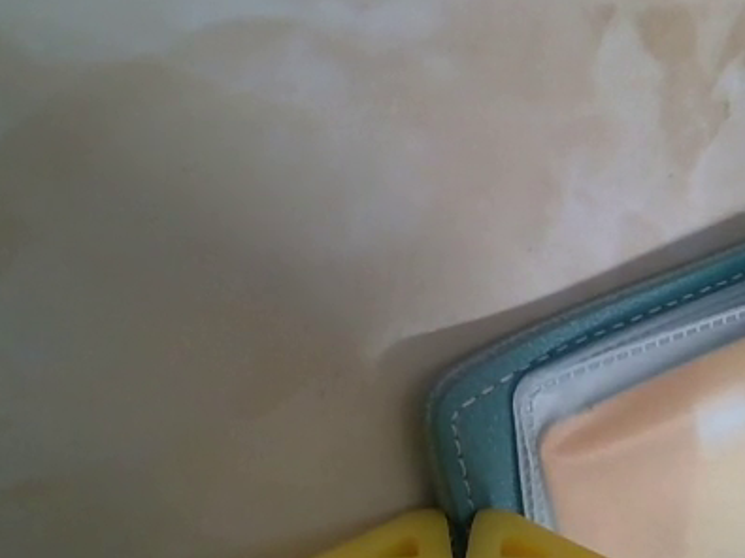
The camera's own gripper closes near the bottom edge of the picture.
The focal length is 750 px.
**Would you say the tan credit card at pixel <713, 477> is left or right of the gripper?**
right

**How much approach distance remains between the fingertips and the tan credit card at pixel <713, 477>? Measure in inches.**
0.4

